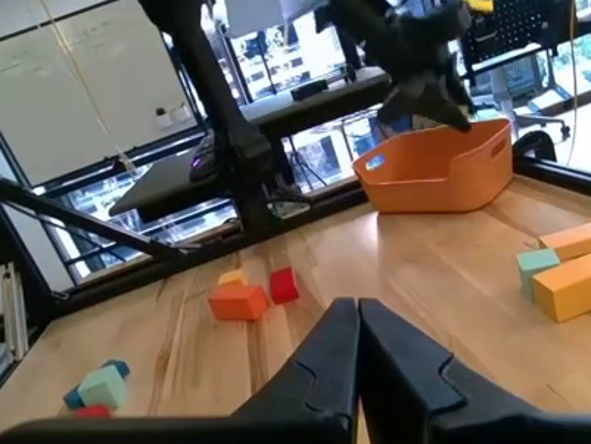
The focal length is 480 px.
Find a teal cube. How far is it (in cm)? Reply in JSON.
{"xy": [102, 390], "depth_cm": 44.3}
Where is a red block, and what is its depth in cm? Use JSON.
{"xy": [285, 294], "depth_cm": 54.1}
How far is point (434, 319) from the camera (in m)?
0.419
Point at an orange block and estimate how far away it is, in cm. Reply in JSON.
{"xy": [587, 283], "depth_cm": 35.3}
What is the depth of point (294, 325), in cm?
48.9
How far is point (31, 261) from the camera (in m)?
0.713
